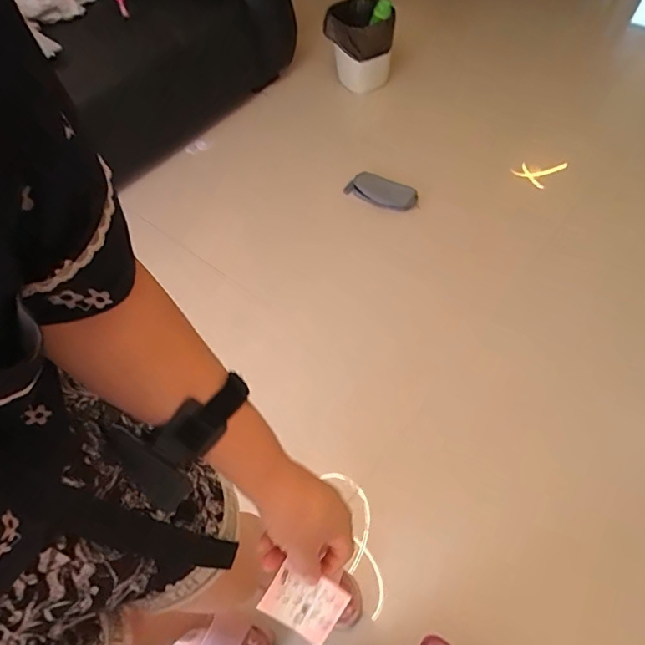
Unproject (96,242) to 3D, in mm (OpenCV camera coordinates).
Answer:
(-128, -45, 289)

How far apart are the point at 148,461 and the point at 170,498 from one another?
3.3cm

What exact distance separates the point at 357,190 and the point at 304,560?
1.519 m

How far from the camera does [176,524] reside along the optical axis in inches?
20.40

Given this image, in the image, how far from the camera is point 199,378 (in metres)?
0.361

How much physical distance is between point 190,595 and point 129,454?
314 mm

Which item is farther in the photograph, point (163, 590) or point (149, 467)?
point (163, 590)

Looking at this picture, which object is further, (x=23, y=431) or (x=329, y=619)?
(x=329, y=619)

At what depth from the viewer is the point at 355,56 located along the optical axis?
210.3 centimetres

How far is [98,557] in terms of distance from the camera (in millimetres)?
406

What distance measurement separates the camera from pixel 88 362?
332 mm

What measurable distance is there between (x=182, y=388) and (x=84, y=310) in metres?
0.082

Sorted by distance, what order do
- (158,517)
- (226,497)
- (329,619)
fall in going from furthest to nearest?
1. (226,497)
2. (158,517)
3. (329,619)

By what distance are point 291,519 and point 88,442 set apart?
0.553ft

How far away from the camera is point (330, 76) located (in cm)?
225.3

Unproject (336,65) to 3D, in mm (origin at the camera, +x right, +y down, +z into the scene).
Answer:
(62, -1142, 2210)

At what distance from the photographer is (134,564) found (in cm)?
45.6

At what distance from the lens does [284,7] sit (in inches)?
86.01

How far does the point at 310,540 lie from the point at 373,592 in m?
1.795

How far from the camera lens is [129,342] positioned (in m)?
0.335

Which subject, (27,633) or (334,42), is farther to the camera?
(334,42)

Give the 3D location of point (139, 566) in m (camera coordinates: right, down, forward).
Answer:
(-0.164, 0.219, 0.464)

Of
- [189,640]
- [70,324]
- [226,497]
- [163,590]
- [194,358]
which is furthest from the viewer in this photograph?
[189,640]
